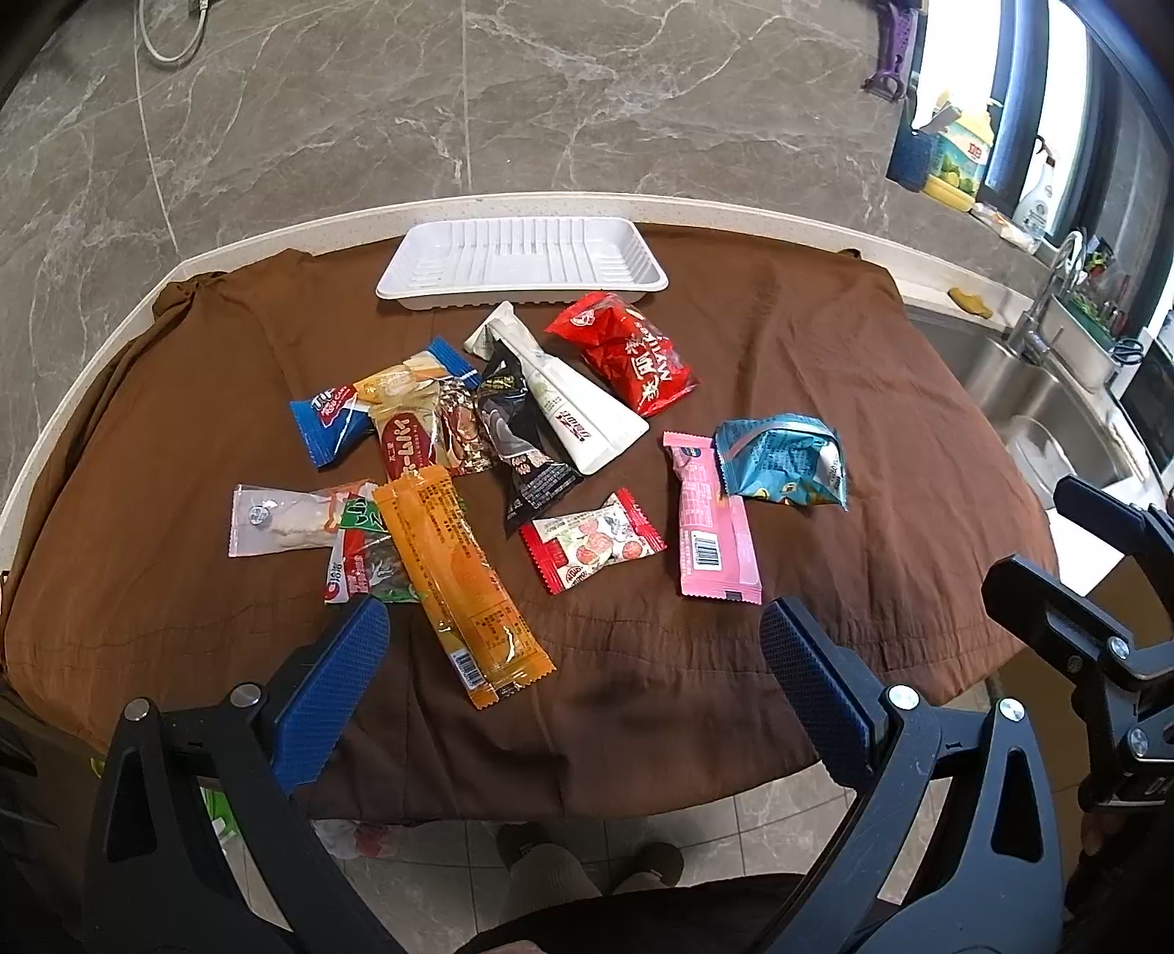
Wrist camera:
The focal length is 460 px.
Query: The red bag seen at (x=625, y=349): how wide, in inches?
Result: Around 2.2in across.
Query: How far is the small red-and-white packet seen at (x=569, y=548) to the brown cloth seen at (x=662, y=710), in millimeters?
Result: Somewhere around 107mm.
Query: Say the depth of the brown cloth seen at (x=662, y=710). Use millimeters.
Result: Estimated at 224mm.
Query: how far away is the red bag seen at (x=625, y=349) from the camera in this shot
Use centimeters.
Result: Maybe 34.3cm.
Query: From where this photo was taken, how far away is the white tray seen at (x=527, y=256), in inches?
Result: It's 20.2in away.
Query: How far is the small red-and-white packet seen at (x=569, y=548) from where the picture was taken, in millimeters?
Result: Around 270mm.
